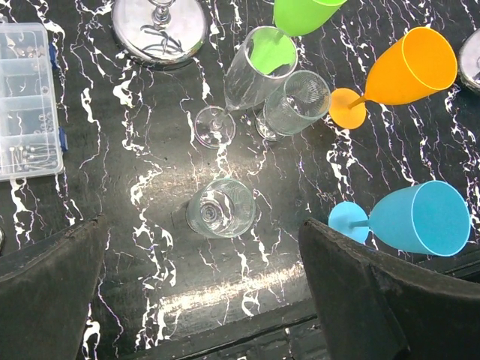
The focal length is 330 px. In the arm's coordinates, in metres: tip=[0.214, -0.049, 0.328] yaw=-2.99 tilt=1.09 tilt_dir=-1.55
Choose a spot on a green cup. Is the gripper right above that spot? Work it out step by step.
Green cup: pixel (301, 15)
Spot straight below the gripper: (149, 239)
Error right in the picture ≈ 0.167 m
Error up in the picture ≈ 0.275 m
Picture right, in the arm's axes = (cos(yaw), sin(yaw)) = (cos(-2.99), sin(-2.99)) = (-0.989, -0.151)
Picture up, in the arm's axes = (-sin(yaw), cos(yaw)) = (0.151, -0.989)
Move = error right × picture right + error up × picture up = 0.167 × (-0.989, -0.151) + 0.275 × (0.151, -0.989) = (-0.124, -0.297) m
New position = tip + move = (0.214, -0.049) + (-0.124, -0.297) = (0.090, -0.346) m
Distance to move = √((-0.124)² + (-0.297)²) = 0.322 m
Lined up (within 0.02 m)? 0.322 ≥ 0.02, so no
